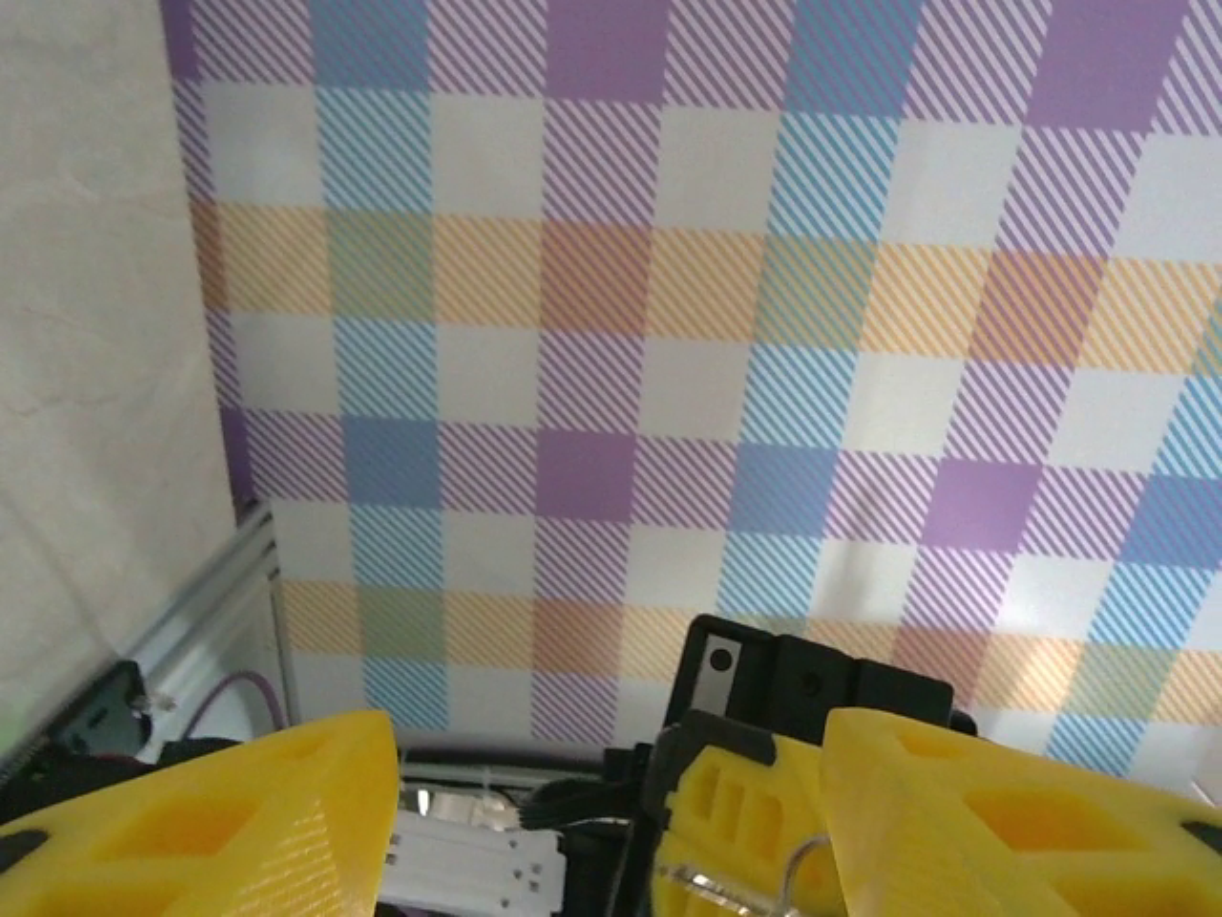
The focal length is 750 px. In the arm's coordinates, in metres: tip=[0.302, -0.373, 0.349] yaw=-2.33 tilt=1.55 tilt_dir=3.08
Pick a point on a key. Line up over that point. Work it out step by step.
Key: at (718, 889)
Where the gripper would land: left of the image
Offset right in the image ≈ -0.030 m (measured parallel to the ground, though from here the point appears right of the landing spot)
Offset up in the image ≈ -0.047 m
Image right, in the arm's axes = (cos(yaw), sin(yaw)) = (cos(-2.33), sin(-2.33)) = (-0.688, -0.725)
Image up, in the arm's axes = (-sin(yaw), cos(yaw)) = (0.725, -0.688)
Move = offset right · image right + offset up · image up = -0.030 · (-0.688, -0.725) + (-0.047) · (0.725, -0.688) = (-0.013, 0.054) m
Goal = tip + move = (0.302, -0.373) + (-0.013, 0.054) = (0.289, -0.319) m
Length of the move = √((-0.013)² + 0.054²) = 0.056 m
Already lined up (within 0.02 m)? 0.056 ≥ 0.02, so no
